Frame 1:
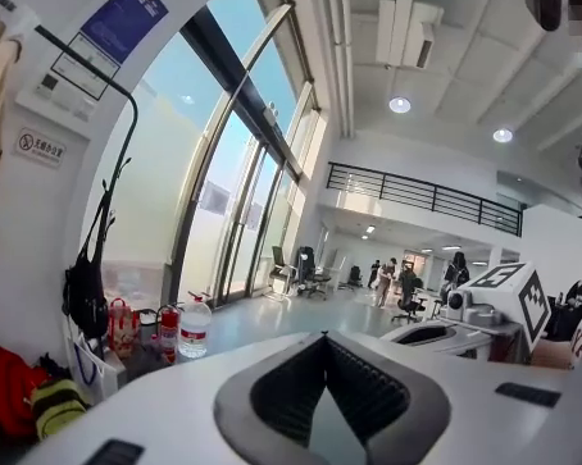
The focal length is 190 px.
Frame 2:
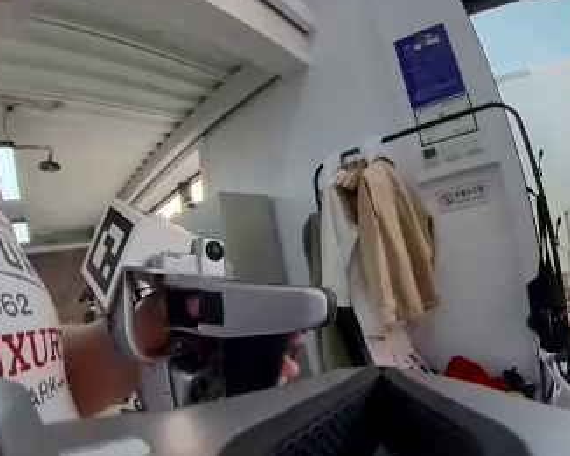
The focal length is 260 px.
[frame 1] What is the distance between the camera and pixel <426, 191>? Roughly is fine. 4.6 m
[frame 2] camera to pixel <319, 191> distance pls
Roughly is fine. 1.4 m
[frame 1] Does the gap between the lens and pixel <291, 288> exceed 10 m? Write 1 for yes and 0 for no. 0
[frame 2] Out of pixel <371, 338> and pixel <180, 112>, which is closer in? pixel <371, 338>
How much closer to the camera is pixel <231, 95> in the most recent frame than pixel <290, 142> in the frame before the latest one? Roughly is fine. 1.4 m
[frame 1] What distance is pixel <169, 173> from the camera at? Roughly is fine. 1.6 m
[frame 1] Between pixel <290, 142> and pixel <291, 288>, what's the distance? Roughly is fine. 3.0 m
